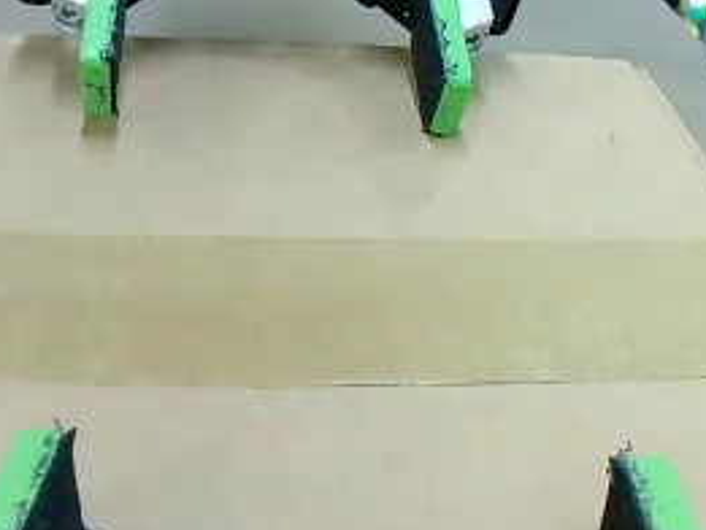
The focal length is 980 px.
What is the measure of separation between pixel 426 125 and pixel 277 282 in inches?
3.38

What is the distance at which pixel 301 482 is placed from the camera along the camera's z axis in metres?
0.157

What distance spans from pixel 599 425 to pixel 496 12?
0.150 meters

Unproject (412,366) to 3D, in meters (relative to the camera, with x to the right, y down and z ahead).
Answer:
(0.011, 0.019, 0.182)

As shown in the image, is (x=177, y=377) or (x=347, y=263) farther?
(x=347, y=263)

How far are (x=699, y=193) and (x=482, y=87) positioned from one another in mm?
79

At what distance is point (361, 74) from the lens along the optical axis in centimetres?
28.9

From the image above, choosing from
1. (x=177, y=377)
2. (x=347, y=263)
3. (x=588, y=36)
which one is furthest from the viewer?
(x=588, y=36)

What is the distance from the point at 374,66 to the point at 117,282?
13.1 centimetres

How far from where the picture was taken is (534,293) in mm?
205

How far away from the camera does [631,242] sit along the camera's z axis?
0.725 ft

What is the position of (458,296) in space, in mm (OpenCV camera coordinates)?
(22, 6, 200)

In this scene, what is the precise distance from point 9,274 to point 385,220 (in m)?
0.084

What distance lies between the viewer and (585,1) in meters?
0.621

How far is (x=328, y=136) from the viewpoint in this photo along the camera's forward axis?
25.9cm

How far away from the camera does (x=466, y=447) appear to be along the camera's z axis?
0.167m

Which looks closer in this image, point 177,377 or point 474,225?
point 177,377

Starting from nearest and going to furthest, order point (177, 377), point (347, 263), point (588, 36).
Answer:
point (177, 377) < point (347, 263) < point (588, 36)

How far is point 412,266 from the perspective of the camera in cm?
21.1

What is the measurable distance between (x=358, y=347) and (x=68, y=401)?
0.055 m

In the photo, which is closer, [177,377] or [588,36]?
[177,377]

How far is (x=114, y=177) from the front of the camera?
0.234 meters

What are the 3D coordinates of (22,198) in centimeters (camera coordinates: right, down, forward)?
(-7.5, -1.5, 21.5)
